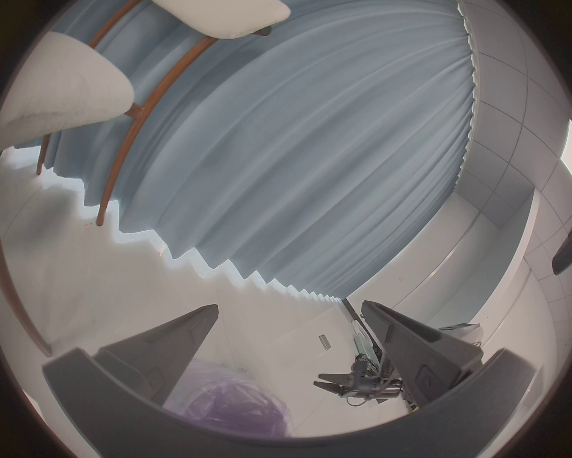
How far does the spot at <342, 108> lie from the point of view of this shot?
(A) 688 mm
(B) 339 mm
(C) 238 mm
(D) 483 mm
D
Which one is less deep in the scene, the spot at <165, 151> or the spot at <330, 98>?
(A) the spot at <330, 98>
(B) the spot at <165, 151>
B
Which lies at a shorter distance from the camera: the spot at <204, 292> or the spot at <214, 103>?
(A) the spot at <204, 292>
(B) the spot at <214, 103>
B
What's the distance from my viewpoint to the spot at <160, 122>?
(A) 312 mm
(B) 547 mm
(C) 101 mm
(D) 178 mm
A
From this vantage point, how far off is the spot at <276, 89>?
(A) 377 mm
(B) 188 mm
A
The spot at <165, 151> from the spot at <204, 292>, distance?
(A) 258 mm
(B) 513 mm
B
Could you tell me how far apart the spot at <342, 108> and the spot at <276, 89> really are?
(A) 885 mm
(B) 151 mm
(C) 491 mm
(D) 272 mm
D
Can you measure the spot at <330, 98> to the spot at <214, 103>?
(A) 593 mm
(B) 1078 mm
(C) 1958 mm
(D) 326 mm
D
